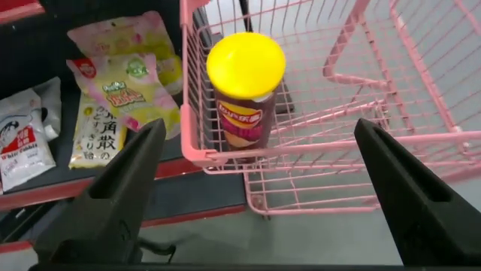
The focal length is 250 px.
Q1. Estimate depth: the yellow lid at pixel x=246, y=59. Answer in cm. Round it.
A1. Roughly 22 cm from the viewpoint.

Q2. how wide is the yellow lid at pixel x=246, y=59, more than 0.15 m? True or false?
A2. False

